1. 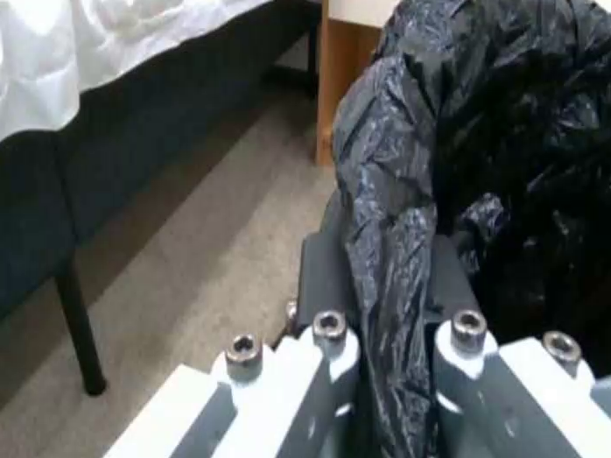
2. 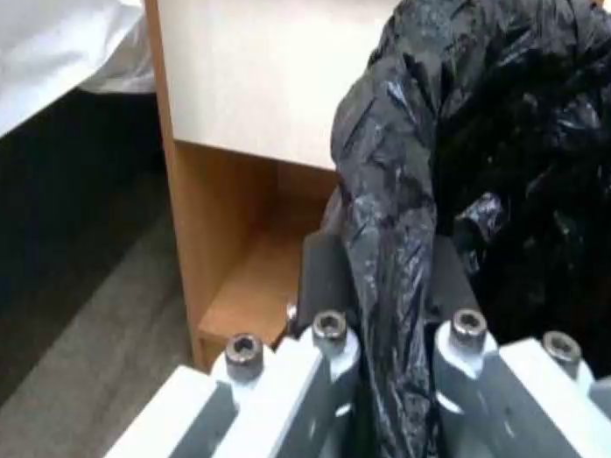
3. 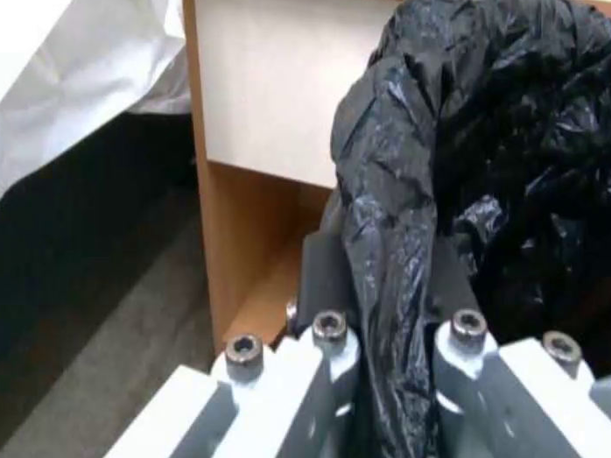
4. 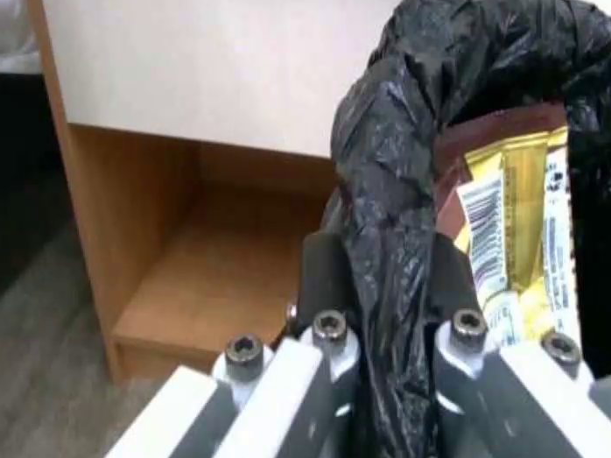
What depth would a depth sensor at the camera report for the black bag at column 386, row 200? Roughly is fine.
11 cm
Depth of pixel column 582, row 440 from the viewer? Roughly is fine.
6 cm
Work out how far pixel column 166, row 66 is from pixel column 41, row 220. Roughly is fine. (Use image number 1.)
23 cm
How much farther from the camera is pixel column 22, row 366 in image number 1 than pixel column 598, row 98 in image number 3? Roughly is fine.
49 cm
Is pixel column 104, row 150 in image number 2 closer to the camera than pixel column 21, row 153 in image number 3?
No
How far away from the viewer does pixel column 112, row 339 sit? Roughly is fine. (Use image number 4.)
54 cm
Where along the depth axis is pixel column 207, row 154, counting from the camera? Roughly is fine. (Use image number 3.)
49 cm
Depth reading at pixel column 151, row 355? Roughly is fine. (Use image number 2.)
64 cm
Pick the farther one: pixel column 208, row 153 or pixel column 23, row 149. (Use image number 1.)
Pixel column 208, row 153
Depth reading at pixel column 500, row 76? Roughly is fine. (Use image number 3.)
15 cm
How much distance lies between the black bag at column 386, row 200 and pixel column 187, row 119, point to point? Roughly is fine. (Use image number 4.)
32 cm
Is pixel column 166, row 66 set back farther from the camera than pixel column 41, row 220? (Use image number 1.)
Yes
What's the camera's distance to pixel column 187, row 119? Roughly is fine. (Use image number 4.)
39 cm
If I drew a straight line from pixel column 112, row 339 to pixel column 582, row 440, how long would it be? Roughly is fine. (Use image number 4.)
56 cm
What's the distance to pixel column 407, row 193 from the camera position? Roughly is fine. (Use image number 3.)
11 cm
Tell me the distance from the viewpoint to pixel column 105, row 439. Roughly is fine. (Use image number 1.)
58 cm
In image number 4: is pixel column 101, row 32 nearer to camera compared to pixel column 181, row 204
Yes
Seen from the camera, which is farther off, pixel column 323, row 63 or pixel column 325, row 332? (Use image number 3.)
Pixel column 323, row 63
